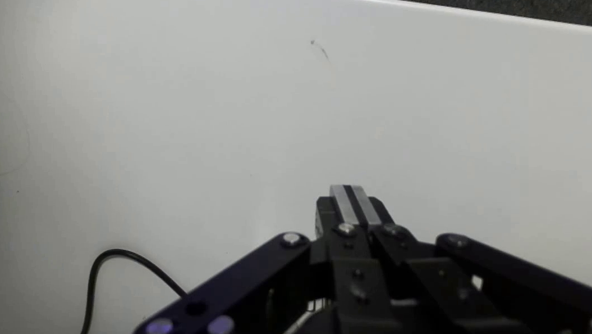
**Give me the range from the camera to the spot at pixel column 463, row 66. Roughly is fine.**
Approx. 31 cm

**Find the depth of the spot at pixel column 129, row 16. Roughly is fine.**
Approx. 32 cm

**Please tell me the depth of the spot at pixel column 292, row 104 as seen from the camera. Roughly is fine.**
Approx. 34 cm

